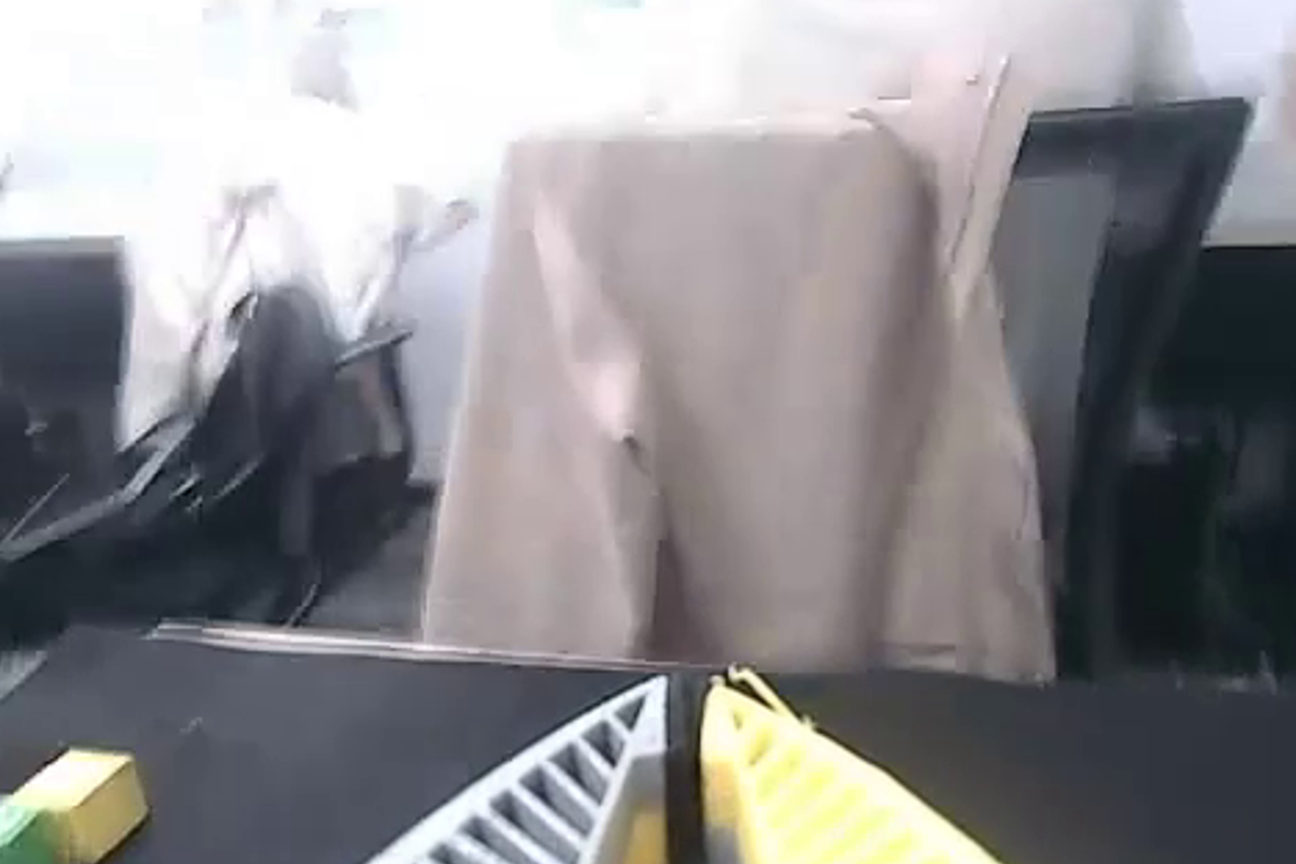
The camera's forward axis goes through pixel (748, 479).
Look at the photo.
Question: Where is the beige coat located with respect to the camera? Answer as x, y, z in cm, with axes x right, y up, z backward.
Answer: (-1.5, 5.4, -73.4)

